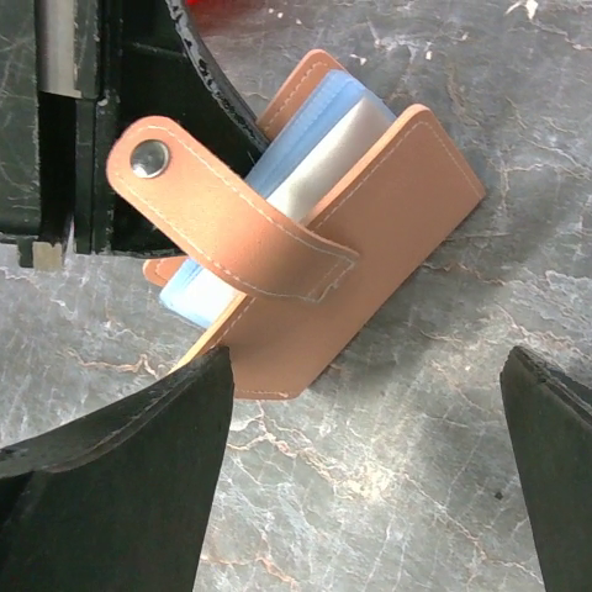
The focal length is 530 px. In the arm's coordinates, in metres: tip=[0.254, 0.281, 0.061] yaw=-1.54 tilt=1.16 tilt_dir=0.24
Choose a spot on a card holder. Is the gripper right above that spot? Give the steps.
Card holder: pixel (315, 270)
Where the gripper would land: (430, 371)
Error right in the image: about -0.005 m
Error up in the image: about 0.021 m
Image right, in the arm's axes = (cos(yaw), sin(yaw)) = (cos(-1.54), sin(-1.54)) = (0.031, -1.000)
Image up, in the arm's axes = (-sin(yaw), cos(yaw)) = (1.000, 0.031)
Move = error right * image right + error up * image up = -0.005 * (0.031, -1.000) + 0.021 * (1.000, 0.031) = (0.021, 0.006) m
Target = tip + move = (0.254, 0.281) + (0.021, 0.006) = (0.275, 0.287) m
Length of the move = sqrt(0.021^2 + 0.006^2) = 0.022 m
Lined up (within 0.02 m)? 0.022 >= 0.02, so no
